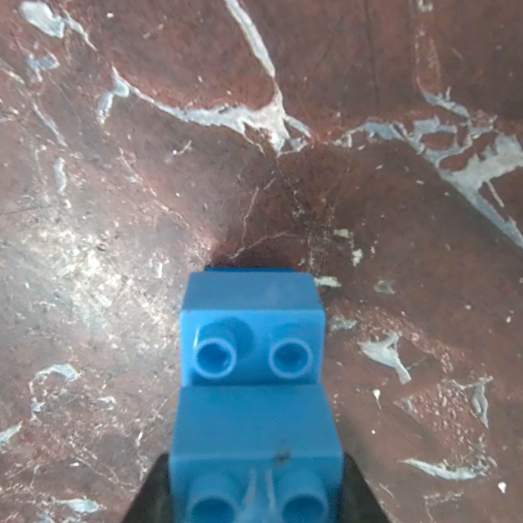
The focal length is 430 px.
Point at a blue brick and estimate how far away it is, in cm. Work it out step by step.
Location: (250, 313)
Endpoints: (181, 328), (324, 325)
Span in pixels = sqrt((324 - 181)^2 + (328 - 325)^2) = 143 px
Real span: about 3.2 cm
Depth = focal length * real span / span in pixels = 430 * 3.2 / 143 = 9.6 cm
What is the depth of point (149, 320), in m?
0.158
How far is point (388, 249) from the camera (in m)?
0.151
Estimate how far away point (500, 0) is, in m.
0.127
